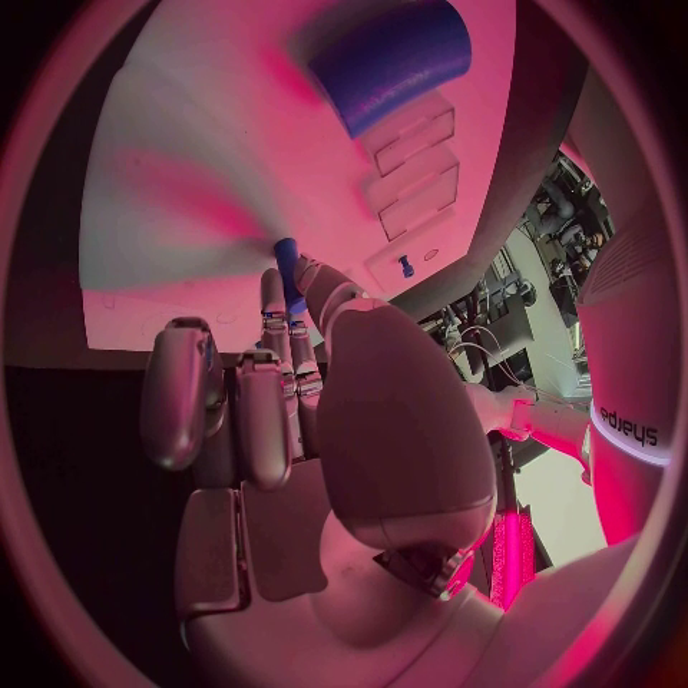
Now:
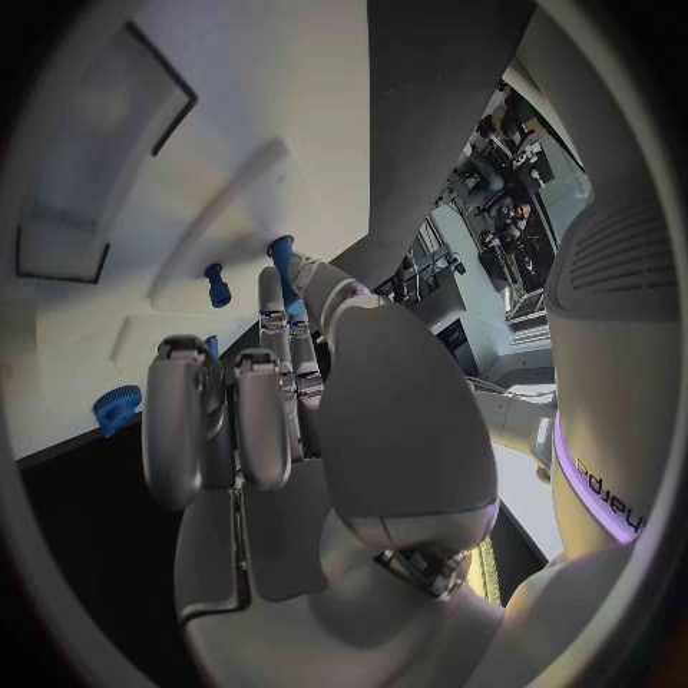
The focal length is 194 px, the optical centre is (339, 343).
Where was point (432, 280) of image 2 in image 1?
[502, 305]
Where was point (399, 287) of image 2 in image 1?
[473, 307]
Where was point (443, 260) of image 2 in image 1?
[513, 286]
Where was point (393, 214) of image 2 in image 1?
[481, 243]
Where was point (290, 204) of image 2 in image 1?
[441, 234]
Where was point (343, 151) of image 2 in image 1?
[468, 212]
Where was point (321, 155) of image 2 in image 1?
[460, 214]
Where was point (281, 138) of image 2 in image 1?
[451, 207]
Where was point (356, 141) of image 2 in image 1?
[474, 208]
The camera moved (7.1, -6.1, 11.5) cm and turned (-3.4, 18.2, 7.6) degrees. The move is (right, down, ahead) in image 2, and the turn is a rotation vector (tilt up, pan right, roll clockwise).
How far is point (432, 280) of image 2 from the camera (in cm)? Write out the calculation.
Same point in image 1: (502, 305)
Lens distortion: too large to triangulate
Estimated depth ≈ 143.0 cm
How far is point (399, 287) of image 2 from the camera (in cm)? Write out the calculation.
Same point in image 1: (473, 307)
Lens distortion: too large to triangulate
Estimated depth ≈ 75.8 cm
